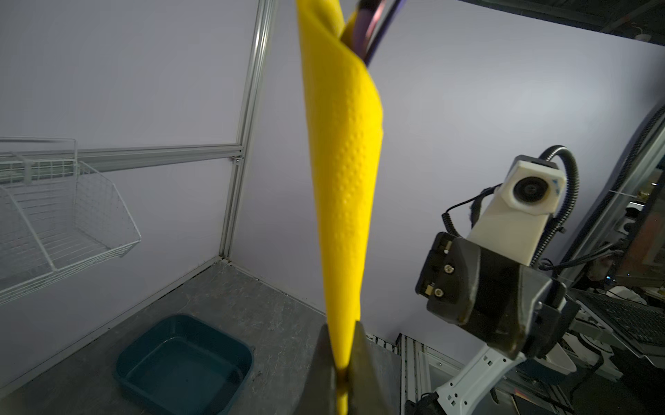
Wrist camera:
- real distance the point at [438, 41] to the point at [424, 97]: 0.129 m
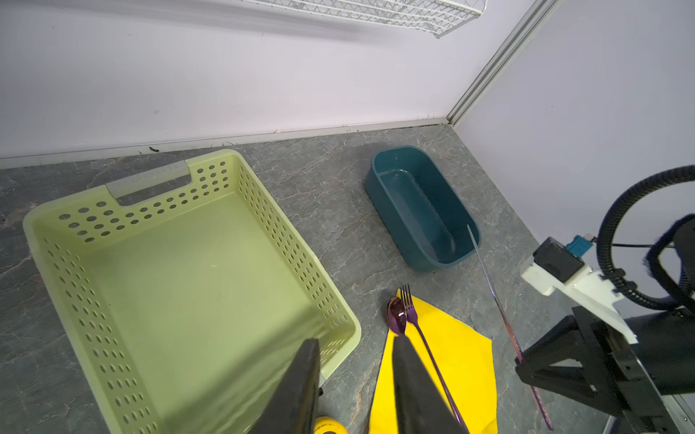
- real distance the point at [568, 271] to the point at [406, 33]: 0.473 m
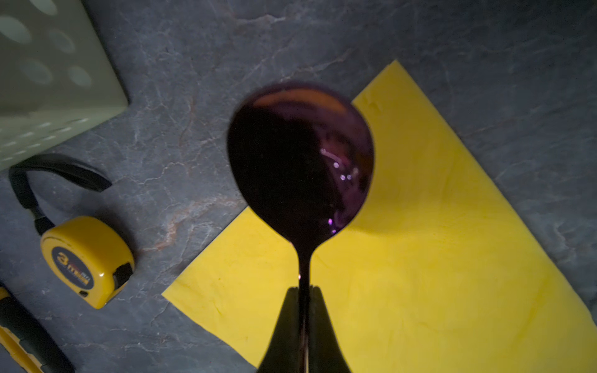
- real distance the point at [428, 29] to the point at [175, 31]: 0.120 m
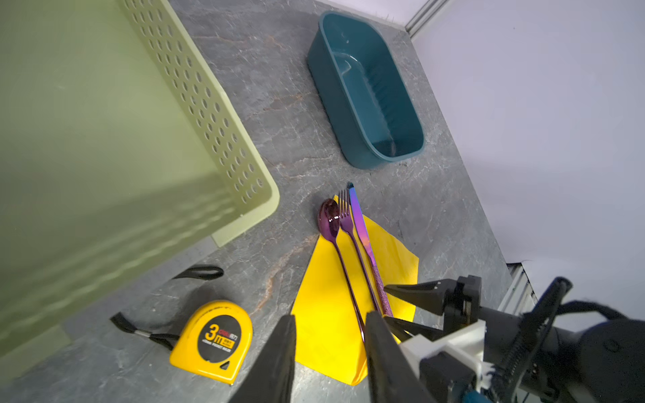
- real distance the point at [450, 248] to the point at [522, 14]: 0.536 m
